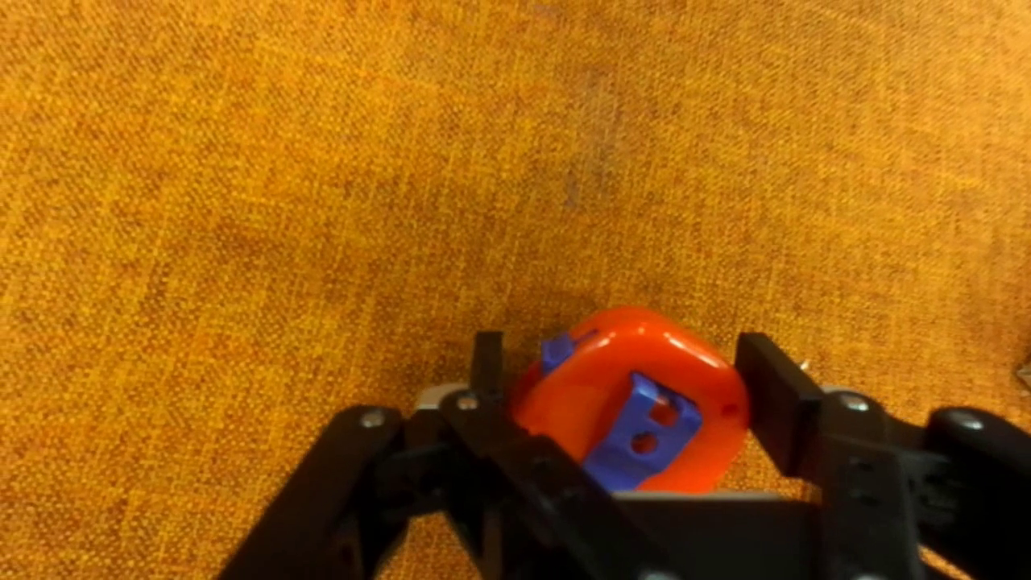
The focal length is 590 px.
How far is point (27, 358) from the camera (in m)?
0.146
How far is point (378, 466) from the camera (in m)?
0.102
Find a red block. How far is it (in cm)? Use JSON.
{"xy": [595, 402], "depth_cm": 14.6}
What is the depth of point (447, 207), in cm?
17.4
